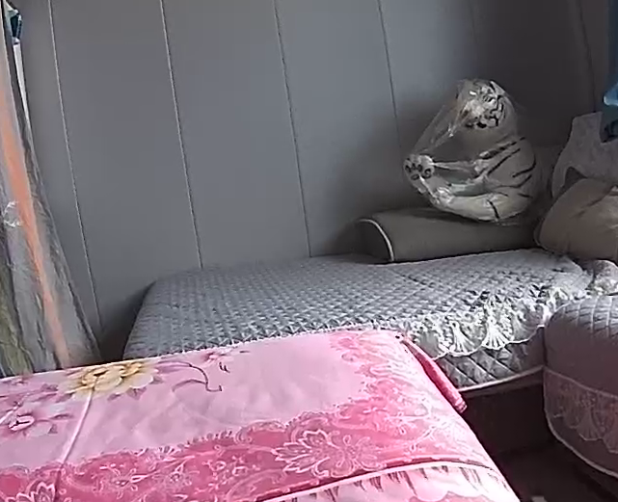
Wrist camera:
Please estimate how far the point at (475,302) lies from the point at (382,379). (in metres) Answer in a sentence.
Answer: Measured point to point, the point at (475,302) and the point at (382,379) are 0.84 meters apart.
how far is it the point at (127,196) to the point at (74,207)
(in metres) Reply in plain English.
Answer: Straight-line distance, the point at (127,196) to the point at (74,207): 0.19 meters.
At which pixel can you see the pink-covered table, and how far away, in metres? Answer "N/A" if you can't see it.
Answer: (169,461), 0.47 meters
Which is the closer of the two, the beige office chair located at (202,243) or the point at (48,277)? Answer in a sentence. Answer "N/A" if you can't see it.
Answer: N/A
